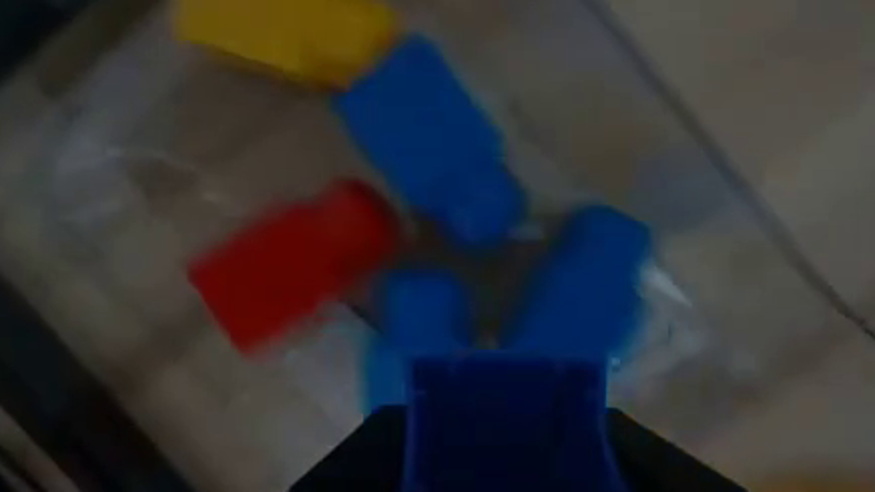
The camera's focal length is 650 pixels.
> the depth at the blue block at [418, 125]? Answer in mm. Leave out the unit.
182
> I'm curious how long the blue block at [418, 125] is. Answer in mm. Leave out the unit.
59
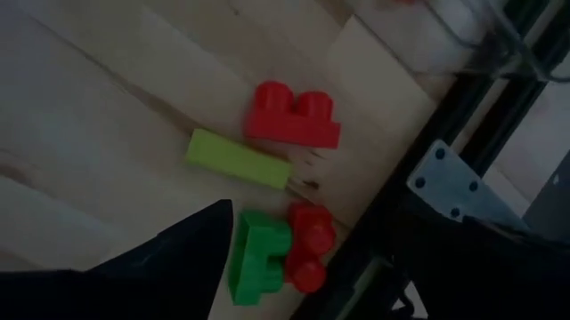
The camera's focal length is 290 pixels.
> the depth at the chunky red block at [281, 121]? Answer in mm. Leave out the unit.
193
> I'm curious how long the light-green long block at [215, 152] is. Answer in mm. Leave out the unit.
74
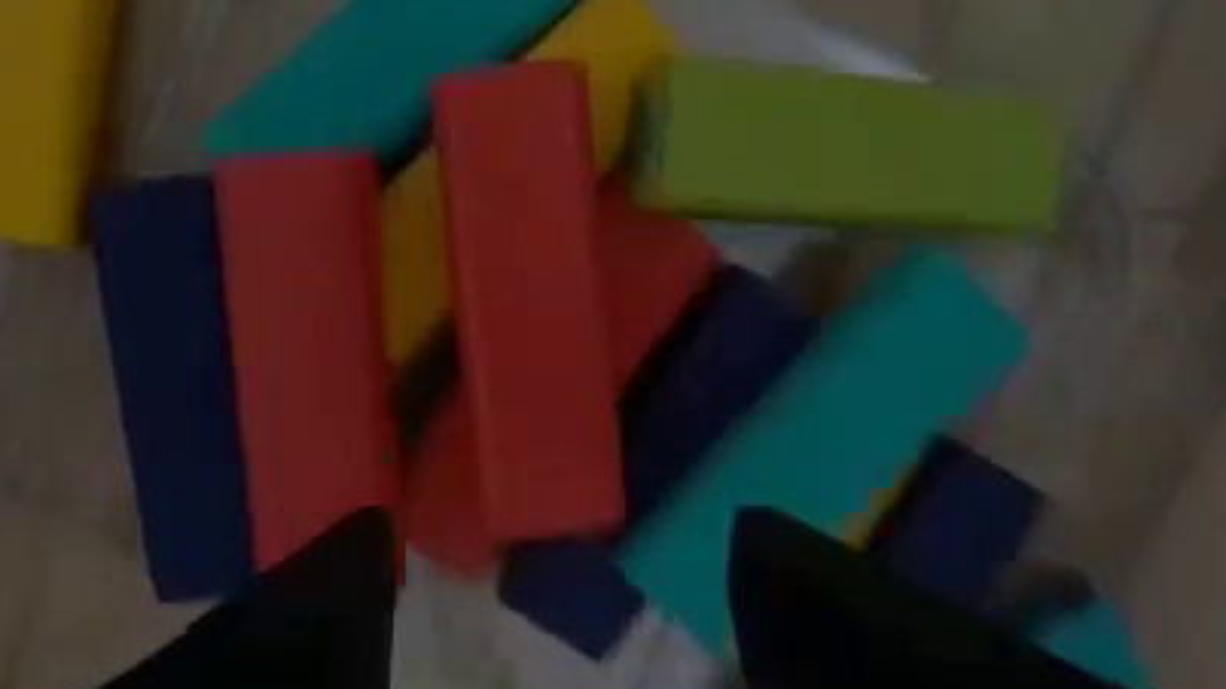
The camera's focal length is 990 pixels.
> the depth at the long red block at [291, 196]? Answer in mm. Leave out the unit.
152
